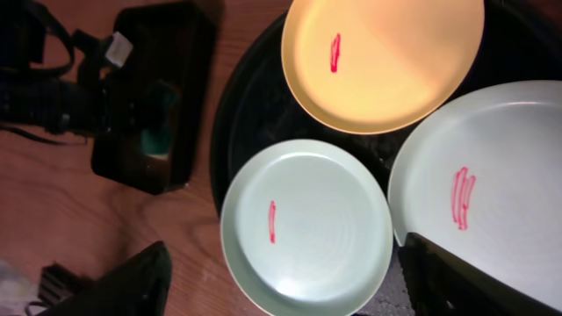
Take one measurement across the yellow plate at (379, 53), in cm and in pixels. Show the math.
Actual span ≈ 17.6 cm
Edges: (283, 67), (470, 67)
Span in the image = 470 − 283 = 187 px
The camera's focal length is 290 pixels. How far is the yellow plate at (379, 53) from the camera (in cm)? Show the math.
Depth = focal length × actual span ÷ span in the image = 290 × 17.6 ÷ 187 = 27.3 cm
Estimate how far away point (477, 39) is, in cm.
22.8
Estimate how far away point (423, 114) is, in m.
0.25
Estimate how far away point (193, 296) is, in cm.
39.3
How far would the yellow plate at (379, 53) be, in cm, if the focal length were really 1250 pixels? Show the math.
Depth = focal length × actual span ÷ span in the image = 1250 × 17.6 ÷ 187 = 117.6 cm
